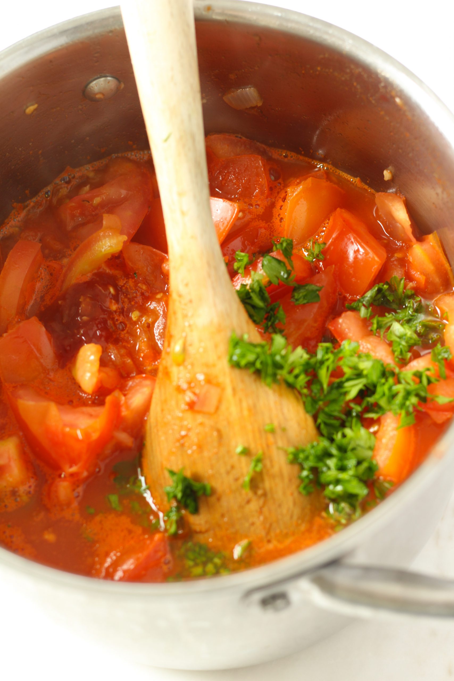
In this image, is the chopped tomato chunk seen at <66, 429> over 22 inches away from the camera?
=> no
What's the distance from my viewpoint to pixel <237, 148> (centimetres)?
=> 42.9 centimetres
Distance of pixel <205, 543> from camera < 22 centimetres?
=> no
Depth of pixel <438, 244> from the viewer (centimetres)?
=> 38.5 centimetres
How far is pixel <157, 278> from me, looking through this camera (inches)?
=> 15.8 inches
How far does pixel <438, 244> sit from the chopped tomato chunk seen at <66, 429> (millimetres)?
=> 168 millimetres
